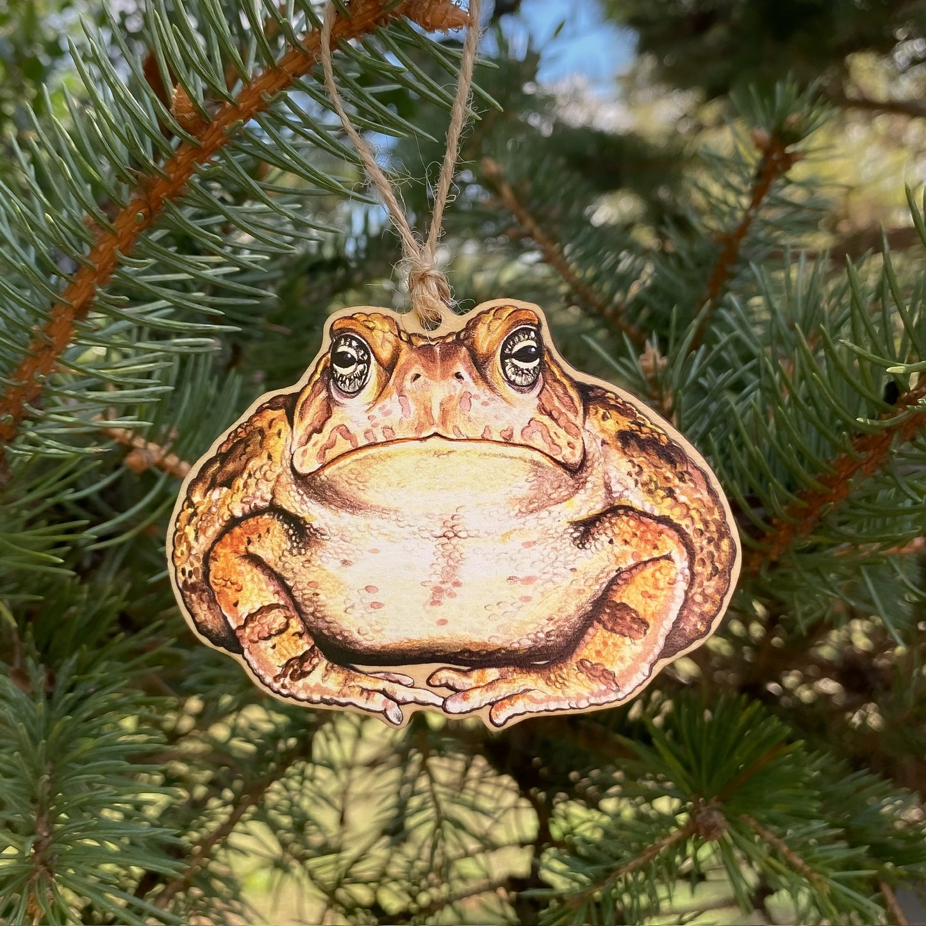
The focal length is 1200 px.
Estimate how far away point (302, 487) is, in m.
0.19
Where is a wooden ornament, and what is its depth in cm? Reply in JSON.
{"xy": [450, 526], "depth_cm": 18.8}
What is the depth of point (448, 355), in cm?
18.9
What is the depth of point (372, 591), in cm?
19.0
